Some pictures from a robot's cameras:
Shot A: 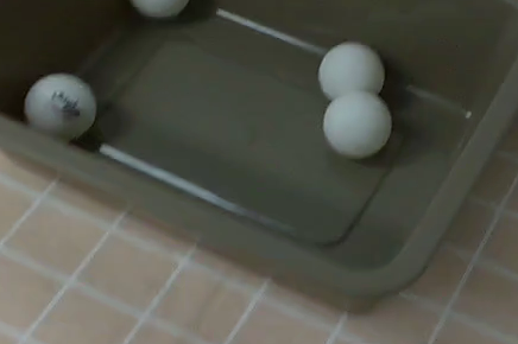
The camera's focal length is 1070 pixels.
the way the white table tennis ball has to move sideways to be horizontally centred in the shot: left.
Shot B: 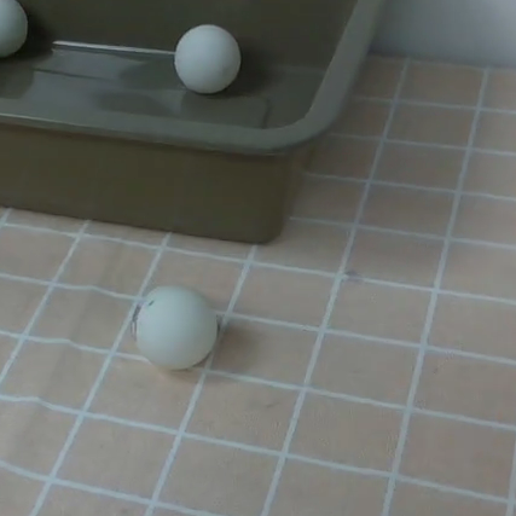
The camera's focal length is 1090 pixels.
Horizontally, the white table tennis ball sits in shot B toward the left.
